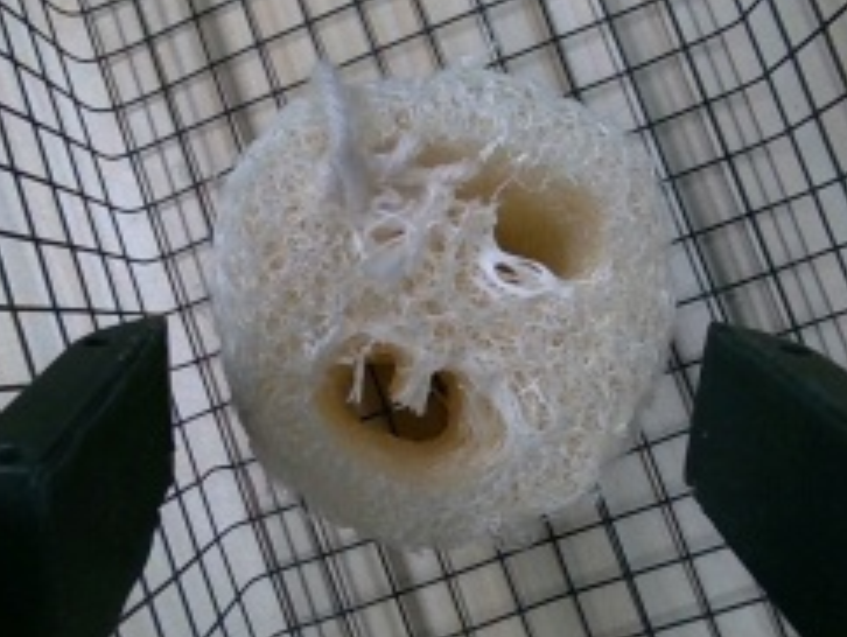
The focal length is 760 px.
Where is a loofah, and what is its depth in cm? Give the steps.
Position in the image: (442, 299)
Edges: (435, 544), (445, 72)
Span in the image = √((445 − 435)² + (544 − 72)²) = 472 px
Real span ≈ 5.9 cm
Depth = focal length × real span / span in the image = 760 × 5.9 / 472 = 9.5 cm
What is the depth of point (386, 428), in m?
0.099
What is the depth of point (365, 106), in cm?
8.9
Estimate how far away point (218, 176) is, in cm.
18.4
